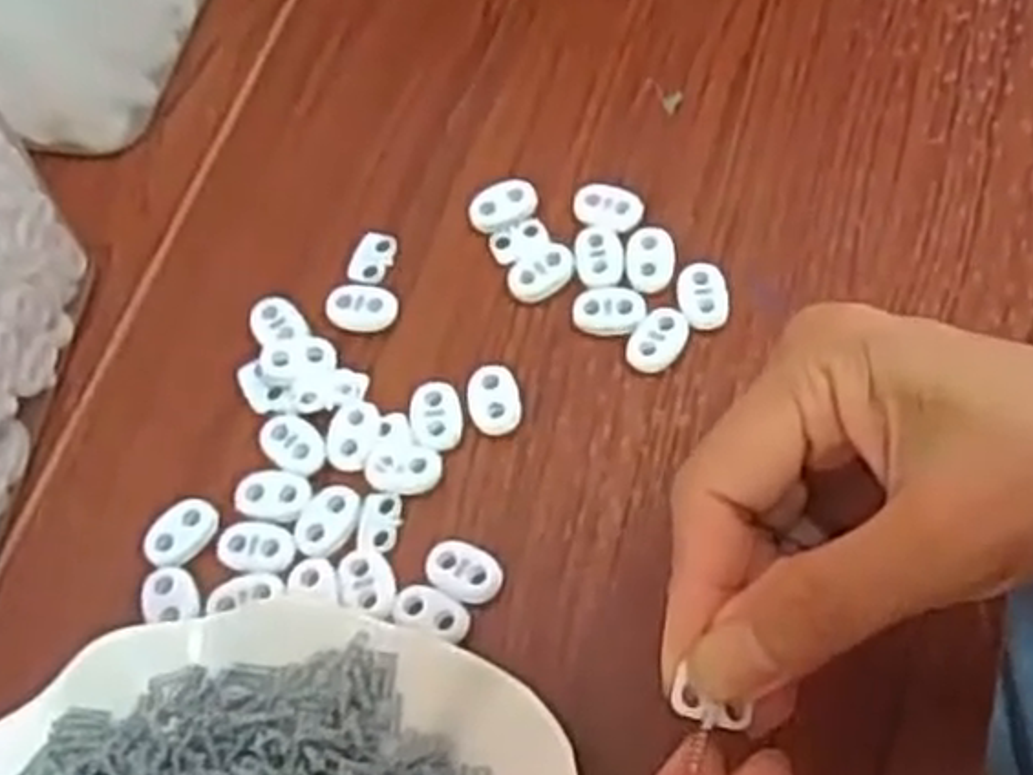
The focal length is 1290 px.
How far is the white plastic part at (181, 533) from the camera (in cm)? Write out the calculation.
Edge pixels: (148, 564), (210, 502)
Actual span ≈ 2.6 cm
Span in pixels = sqrt((210 - 148)^2 + (564 - 502)^2) = 88 px
Depth = focal length * actual span / span in pixels = 1290 * 2.6 / 88 = 38.1 cm
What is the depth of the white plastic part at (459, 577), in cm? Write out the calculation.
Edge pixels: (428, 554), (499, 592)
Actual span ≈ 2.3 cm
Span in pixels = sqrt((499 - 428)^2 + (592 - 554)^2) = 81 px
Depth = focal length * actual span / span in pixels = 1290 * 2.3 / 81 = 36.6 cm
